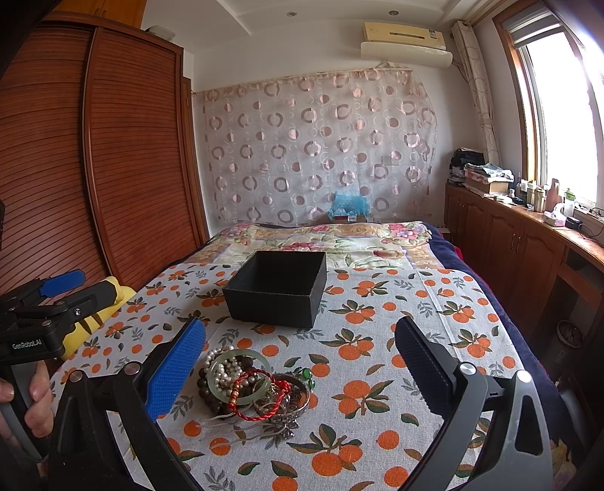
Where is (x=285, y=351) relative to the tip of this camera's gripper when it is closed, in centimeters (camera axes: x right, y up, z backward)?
(-2.1, -8.5, -14.6)

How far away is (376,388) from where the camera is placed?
209mm

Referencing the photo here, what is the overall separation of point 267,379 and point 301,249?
1.094 metres

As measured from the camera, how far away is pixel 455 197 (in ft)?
5.649

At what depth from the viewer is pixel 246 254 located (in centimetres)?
131.7

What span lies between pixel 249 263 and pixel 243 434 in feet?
0.901

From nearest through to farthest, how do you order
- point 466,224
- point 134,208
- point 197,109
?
1. point 134,208
2. point 466,224
3. point 197,109

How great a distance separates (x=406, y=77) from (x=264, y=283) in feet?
7.491

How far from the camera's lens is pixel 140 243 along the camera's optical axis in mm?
955

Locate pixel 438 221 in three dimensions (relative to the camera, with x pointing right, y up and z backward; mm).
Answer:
(1371, 335, -2022)

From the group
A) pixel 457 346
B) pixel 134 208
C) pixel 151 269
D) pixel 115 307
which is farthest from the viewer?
pixel 151 269

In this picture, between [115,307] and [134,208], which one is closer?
[115,307]

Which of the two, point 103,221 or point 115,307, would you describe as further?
point 103,221

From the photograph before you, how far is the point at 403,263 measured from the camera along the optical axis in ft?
3.368

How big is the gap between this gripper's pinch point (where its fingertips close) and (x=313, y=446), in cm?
14.1

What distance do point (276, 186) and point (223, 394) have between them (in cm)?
213.9

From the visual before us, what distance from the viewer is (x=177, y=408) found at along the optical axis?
193 mm

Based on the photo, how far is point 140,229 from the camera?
0.952m

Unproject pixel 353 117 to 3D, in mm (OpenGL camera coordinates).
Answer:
(479, 1244, -1816)

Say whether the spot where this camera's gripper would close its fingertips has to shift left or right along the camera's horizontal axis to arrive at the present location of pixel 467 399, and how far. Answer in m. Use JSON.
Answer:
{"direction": "right", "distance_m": 0.048}

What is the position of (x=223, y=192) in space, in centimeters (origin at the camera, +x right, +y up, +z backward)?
(-80.9, 64.5, -228.1)

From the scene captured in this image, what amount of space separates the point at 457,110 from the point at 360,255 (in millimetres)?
1903

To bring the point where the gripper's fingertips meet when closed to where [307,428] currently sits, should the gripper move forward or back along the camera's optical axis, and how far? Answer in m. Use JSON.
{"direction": "forward", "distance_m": 0.048}

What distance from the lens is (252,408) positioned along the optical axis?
0.198 metres

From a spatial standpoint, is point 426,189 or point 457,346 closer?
point 457,346

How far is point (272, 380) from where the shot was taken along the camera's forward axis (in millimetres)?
208

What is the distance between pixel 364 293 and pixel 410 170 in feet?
6.445
